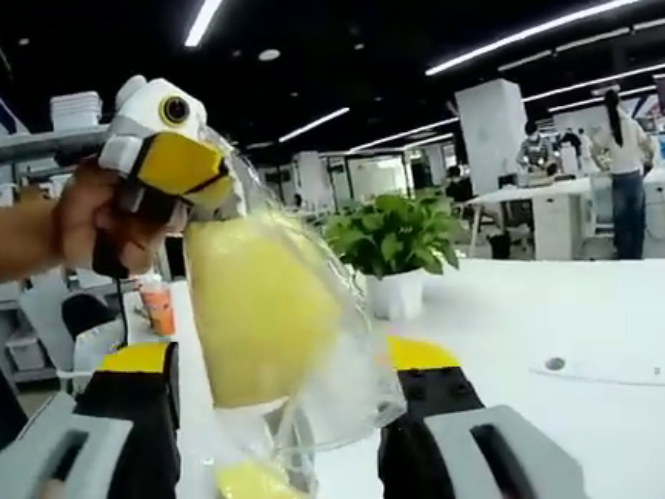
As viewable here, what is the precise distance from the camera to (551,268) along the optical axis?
85.9 centimetres

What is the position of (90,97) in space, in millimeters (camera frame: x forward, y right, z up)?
(1725, -1797, 1097)

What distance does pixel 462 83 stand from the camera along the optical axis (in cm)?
487.0

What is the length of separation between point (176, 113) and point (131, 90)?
0.155 ft

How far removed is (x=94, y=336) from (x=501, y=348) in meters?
1.413

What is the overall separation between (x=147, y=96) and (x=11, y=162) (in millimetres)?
3004

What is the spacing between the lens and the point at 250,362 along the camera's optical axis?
0.088m

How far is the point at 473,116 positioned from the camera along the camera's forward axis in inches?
198.26

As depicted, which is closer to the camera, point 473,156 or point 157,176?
point 157,176

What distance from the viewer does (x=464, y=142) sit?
5.460 meters

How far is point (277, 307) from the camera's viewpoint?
3.51 inches

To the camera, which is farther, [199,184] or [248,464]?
[248,464]

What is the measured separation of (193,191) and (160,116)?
12.5cm

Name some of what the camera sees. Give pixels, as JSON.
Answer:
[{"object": "white table", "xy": [644, 422]}]

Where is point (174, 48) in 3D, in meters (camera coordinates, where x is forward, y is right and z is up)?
(2.562, -1.573, 2.045)

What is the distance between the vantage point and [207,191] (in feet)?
0.406

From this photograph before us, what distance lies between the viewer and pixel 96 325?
47.05 inches

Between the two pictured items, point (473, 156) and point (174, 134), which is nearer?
point (174, 134)
